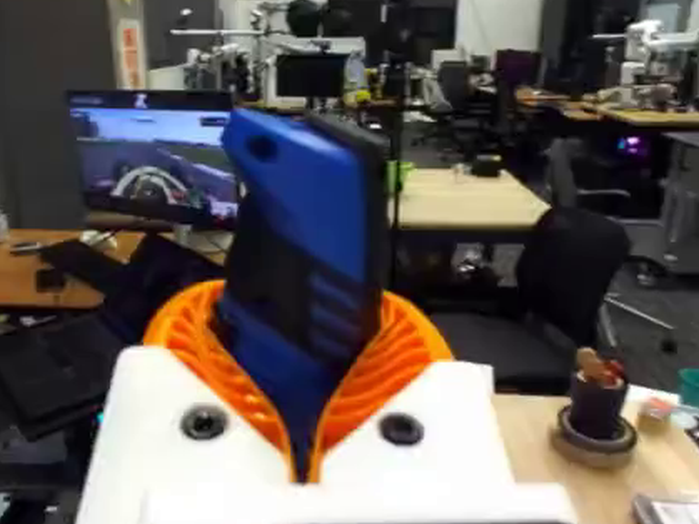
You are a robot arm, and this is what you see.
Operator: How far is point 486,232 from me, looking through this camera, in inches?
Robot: 92.2 inches
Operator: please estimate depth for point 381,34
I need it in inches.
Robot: 250.9 inches
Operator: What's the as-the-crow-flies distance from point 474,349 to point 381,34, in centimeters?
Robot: 505.0 centimeters
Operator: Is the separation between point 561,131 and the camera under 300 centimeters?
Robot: no
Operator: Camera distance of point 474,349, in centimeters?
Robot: 208.0 centimeters
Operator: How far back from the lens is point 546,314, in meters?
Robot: 2.223 meters
